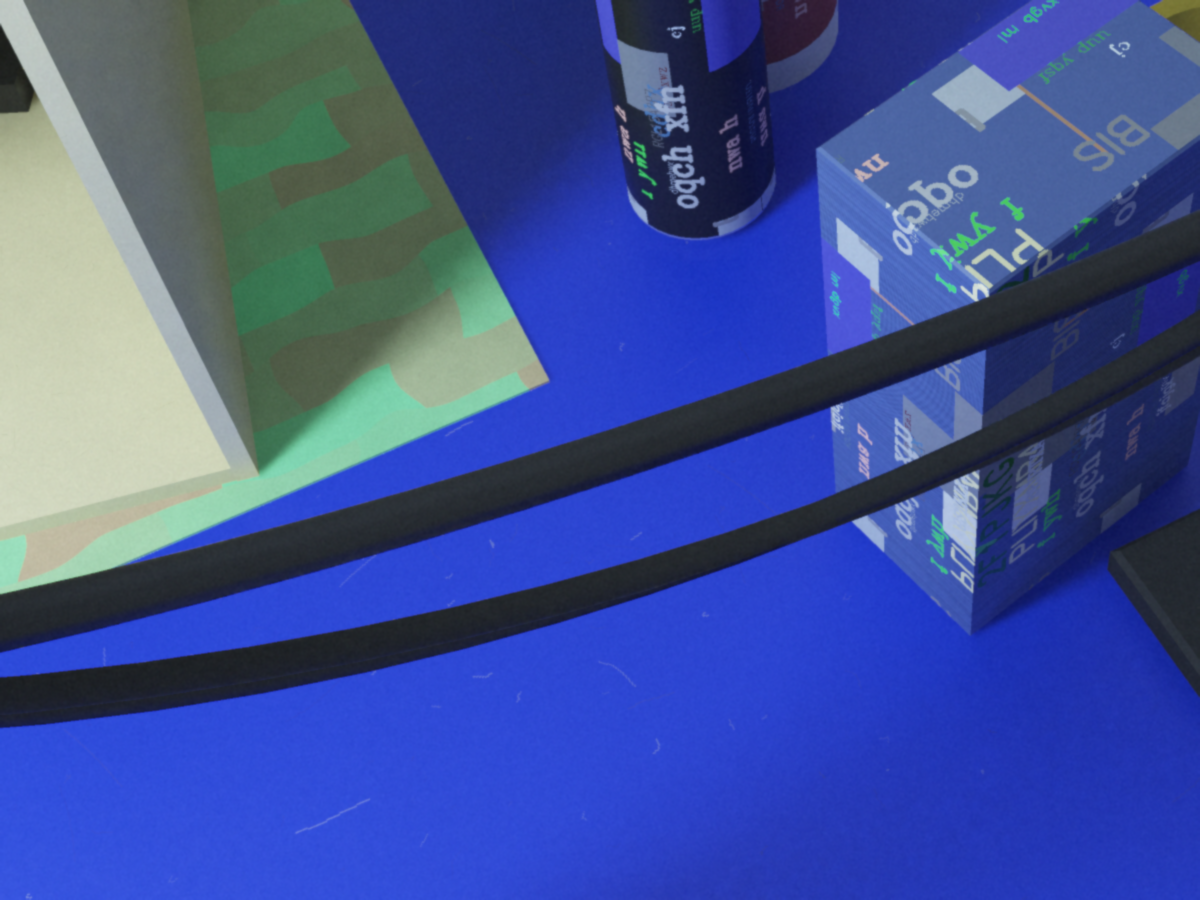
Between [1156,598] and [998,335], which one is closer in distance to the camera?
[998,335]

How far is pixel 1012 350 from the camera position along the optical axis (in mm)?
509

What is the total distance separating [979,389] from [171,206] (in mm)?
275

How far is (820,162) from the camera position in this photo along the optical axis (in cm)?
51.4

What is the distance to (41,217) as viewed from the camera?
2.478 feet

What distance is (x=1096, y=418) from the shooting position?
1.880 ft

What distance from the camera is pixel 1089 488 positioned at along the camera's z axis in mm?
605

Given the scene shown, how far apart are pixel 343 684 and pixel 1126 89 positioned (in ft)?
0.982

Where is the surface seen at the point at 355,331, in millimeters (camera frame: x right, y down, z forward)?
(-86, -42, 717)

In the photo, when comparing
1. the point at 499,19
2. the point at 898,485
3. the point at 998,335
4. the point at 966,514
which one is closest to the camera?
the point at 998,335

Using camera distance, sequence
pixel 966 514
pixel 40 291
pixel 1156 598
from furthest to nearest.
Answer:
pixel 40 291 → pixel 1156 598 → pixel 966 514

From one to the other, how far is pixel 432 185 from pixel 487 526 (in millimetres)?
149

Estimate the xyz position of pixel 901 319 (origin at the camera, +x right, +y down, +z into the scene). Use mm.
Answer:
(78, -34, 529)

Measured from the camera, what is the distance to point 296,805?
24.50 inches

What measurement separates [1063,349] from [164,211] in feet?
0.920

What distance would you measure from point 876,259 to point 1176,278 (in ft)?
0.283

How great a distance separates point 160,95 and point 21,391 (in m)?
0.115

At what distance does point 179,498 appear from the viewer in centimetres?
68.8

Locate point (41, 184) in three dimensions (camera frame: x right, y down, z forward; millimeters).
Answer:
(-209, -99, 764)

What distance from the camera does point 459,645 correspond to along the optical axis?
410 millimetres

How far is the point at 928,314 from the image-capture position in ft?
1.687

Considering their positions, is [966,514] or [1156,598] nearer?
[966,514]
